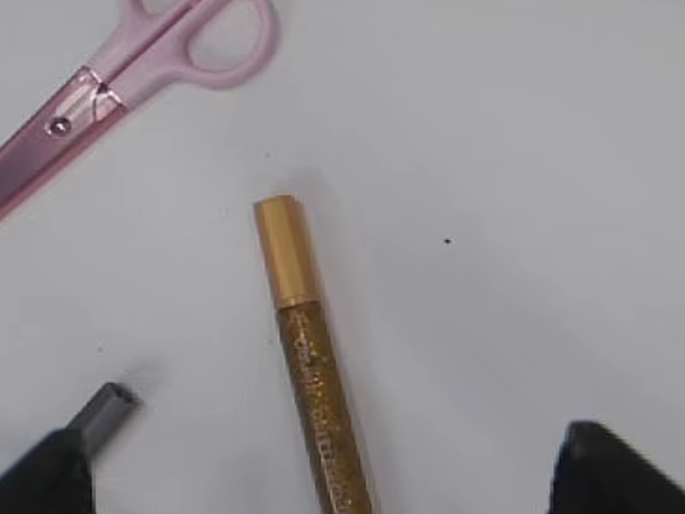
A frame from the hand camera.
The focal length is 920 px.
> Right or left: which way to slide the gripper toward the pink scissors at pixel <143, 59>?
Left.
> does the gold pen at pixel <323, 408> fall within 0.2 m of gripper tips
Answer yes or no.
yes
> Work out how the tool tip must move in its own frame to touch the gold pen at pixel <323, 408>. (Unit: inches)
Move 0.2 in right, 2.9 in down and 4.7 in forward.
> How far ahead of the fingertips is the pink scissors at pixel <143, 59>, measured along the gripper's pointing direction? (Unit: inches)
That'd be 7.0 in.
